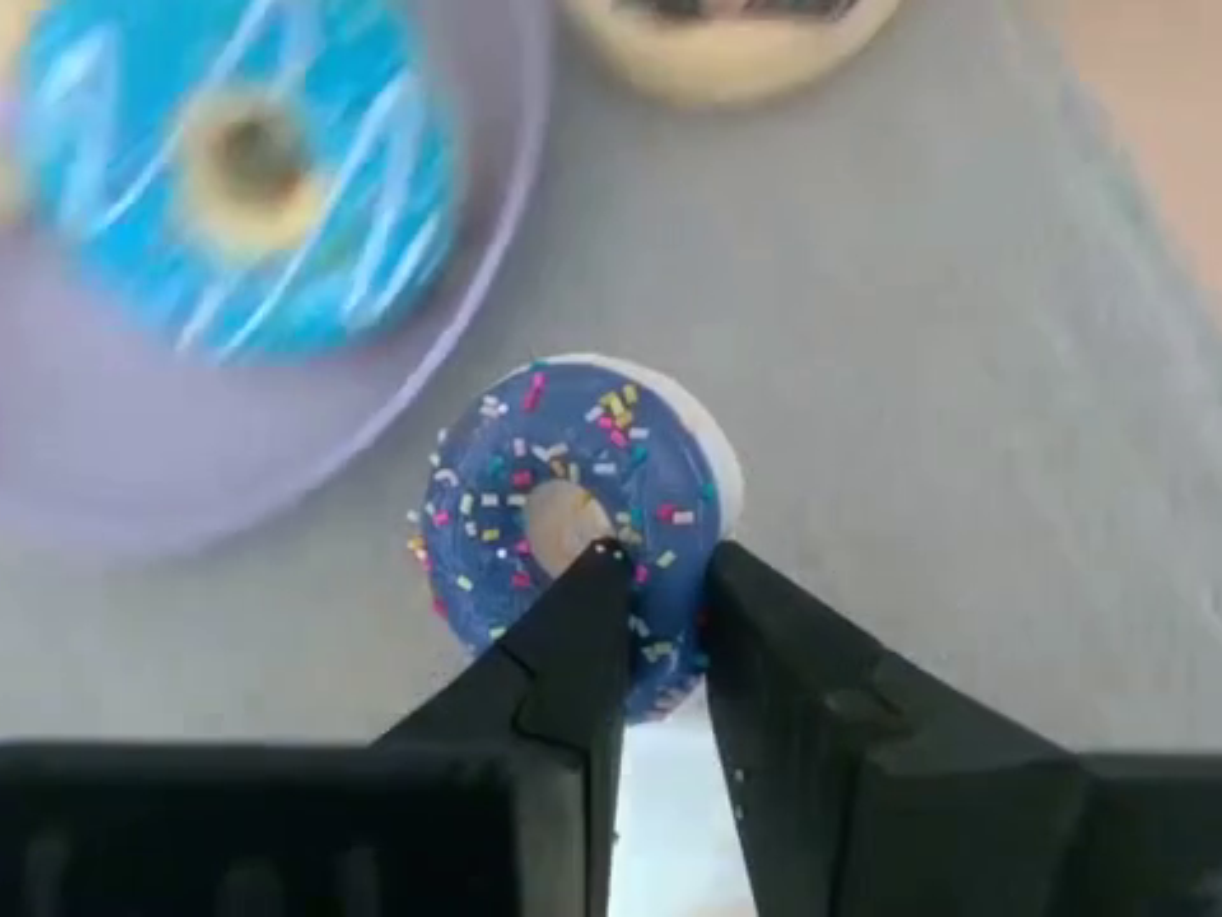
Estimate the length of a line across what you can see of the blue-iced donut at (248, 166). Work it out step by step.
Real size ~ 7.8 cm
Edge pixels: (34, 178), (459, 178)
Size in the image = 459 - 34 = 425 px
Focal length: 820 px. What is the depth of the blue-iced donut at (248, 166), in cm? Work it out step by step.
Depth = focal length * real size / size in the image = 820 * 7.8 / 425 = 15.0 cm
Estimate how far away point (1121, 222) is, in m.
0.163
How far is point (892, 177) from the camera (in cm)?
17.5
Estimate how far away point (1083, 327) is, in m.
0.163
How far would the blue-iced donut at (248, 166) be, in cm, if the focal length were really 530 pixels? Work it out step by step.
Depth = focal length * real size / size in the image = 530 * 7.8 / 425 = 9.7 cm
